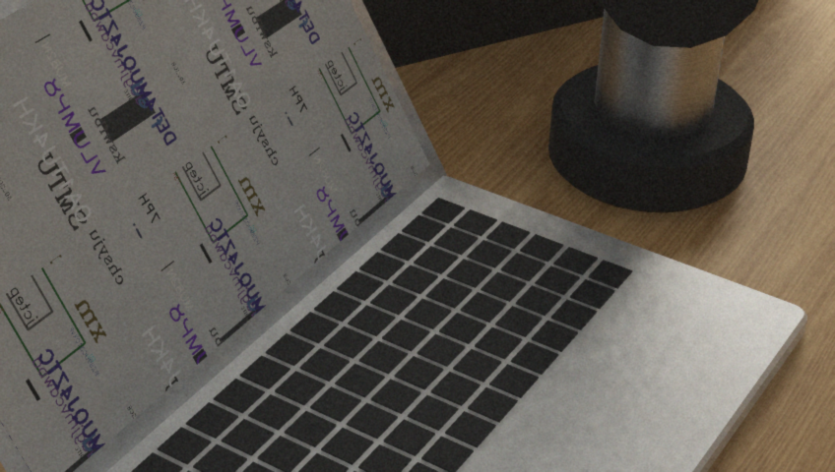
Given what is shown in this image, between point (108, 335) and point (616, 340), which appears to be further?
point (616, 340)

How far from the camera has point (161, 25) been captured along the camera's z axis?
73.7cm

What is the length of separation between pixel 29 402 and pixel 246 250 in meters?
0.138

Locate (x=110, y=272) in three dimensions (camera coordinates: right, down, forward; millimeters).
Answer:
(-130, 16, 695)

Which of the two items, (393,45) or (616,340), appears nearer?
(616,340)

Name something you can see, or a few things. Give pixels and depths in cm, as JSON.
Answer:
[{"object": "laptop", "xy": [318, 270], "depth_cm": 78.6}]

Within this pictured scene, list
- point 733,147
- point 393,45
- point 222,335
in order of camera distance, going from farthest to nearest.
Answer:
point 393,45 > point 733,147 > point 222,335

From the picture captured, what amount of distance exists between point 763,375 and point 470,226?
0.553 ft

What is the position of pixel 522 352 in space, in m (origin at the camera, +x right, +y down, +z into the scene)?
(0.048, 0.053, 0.746)

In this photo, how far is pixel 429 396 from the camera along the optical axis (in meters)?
0.720

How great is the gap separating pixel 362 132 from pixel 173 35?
12.2 cm

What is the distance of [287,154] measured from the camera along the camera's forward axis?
78.1cm

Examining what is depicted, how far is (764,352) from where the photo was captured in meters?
0.753

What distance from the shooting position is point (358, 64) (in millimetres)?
828

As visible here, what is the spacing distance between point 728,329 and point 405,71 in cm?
29.4

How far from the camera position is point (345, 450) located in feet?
2.267

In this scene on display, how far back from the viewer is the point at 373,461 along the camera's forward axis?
68.6 centimetres

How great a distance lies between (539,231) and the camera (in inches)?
32.47
